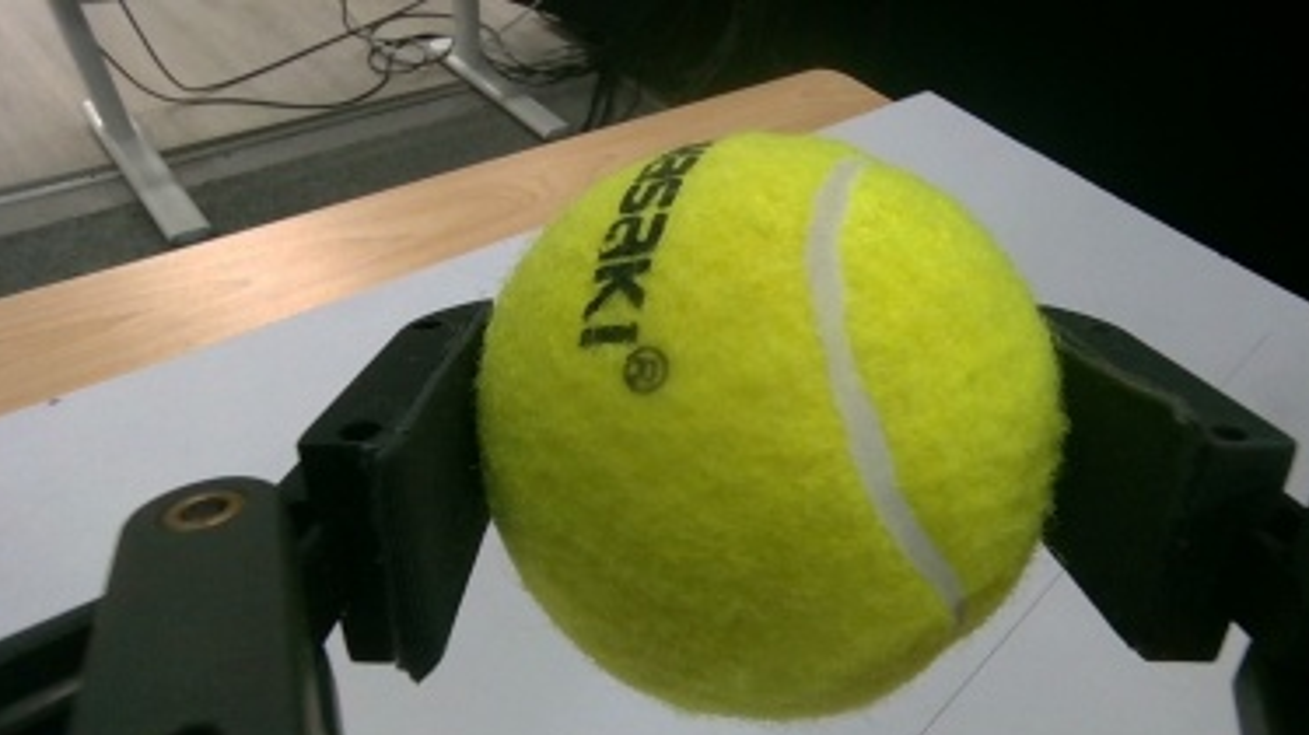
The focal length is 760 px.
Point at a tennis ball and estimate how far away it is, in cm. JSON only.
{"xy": [771, 418], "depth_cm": 7.1}
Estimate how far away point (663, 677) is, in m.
0.08
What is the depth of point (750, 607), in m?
0.07
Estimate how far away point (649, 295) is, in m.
0.07
